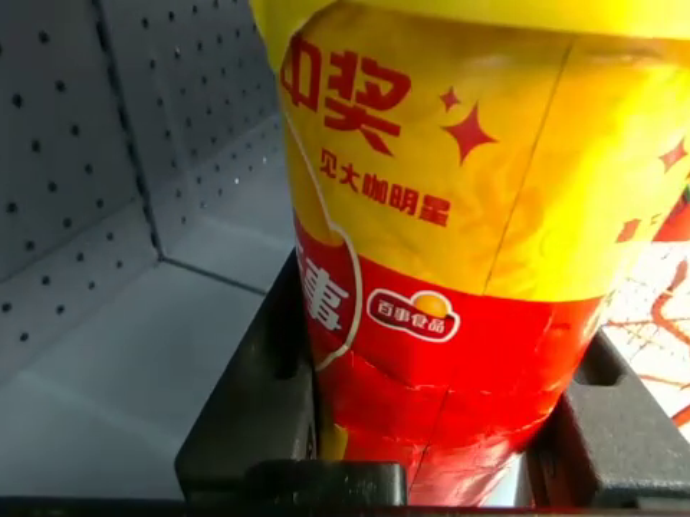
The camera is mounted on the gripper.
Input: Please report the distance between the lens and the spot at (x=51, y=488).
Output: 0.230 m
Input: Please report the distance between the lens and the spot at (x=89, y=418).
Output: 0.259 m
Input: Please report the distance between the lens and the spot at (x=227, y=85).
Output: 0.394 m
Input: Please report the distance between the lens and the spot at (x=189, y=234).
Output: 0.399 m
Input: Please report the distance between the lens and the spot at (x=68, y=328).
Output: 0.311 m
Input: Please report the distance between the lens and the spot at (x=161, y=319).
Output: 0.321 m
